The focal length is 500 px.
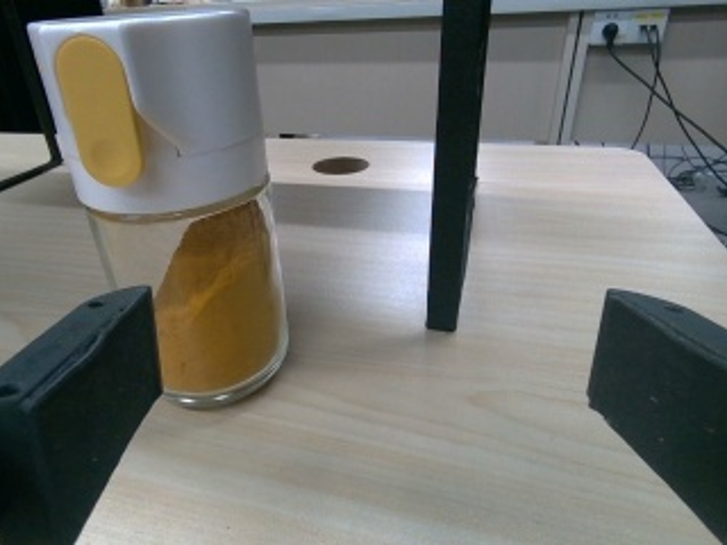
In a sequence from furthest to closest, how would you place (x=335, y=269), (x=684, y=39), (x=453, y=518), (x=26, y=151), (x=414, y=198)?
(x=684, y=39)
(x=26, y=151)
(x=414, y=198)
(x=335, y=269)
(x=453, y=518)

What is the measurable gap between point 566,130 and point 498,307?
1.314 metres

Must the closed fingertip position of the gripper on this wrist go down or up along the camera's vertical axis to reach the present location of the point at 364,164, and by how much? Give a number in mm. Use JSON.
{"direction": "up", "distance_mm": 121}

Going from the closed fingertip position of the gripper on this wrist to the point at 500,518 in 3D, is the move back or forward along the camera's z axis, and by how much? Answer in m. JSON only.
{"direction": "forward", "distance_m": 0.064}

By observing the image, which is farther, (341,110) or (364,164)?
(341,110)

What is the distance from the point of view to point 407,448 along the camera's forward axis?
202 mm

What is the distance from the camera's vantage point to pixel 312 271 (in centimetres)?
33.0

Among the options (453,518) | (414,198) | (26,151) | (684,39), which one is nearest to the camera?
(453,518)

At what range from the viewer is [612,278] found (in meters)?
0.319

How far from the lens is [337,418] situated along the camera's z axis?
0.708 feet

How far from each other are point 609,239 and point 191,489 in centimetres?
31.9

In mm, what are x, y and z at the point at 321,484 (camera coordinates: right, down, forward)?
(-16, 81, 187)

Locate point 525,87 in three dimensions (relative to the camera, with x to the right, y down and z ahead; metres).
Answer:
(0.444, -0.510, 1.394)

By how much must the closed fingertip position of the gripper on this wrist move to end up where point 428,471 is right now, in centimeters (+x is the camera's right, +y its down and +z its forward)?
(2.4, 7.0, 8.1)

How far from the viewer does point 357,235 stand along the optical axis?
376mm

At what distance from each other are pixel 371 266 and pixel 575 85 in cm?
128.1

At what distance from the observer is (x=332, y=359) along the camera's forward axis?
250 mm

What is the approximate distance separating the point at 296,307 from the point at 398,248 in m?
0.099

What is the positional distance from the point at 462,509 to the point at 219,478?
3.62 inches

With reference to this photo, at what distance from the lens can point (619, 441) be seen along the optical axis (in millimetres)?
205

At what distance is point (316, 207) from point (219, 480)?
0.274m

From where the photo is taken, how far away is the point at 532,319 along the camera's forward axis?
281 millimetres

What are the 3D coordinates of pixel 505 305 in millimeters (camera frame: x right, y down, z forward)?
(81, 19, 293)

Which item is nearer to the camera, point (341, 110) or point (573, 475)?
point (573, 475)

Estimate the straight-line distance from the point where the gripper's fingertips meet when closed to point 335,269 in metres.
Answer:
0.220

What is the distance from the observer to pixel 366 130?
5.093ft

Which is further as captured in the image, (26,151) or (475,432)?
(26,151)
